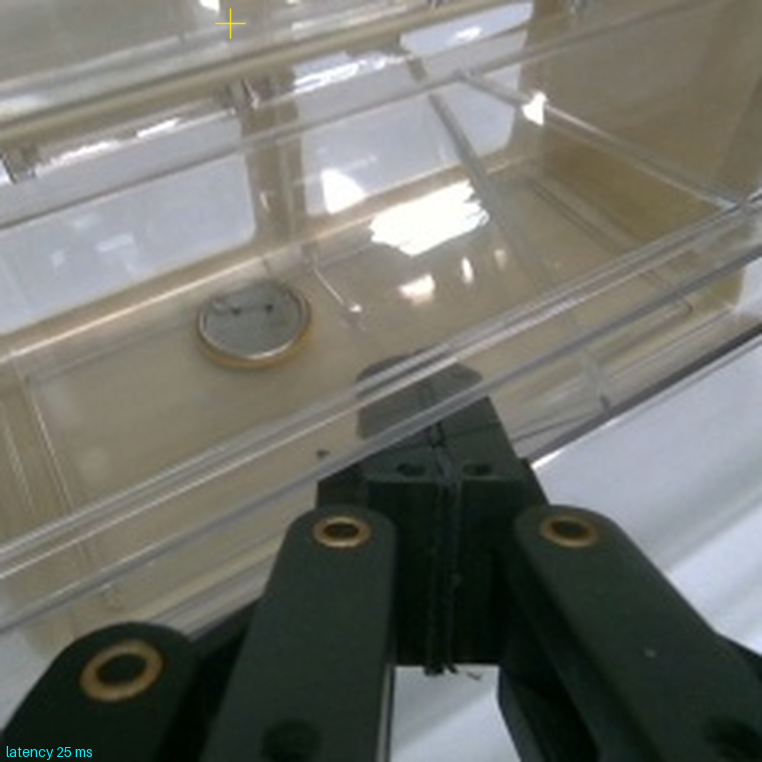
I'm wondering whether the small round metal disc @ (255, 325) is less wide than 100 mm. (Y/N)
Y.

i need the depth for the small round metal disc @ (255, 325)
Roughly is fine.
258 mm.

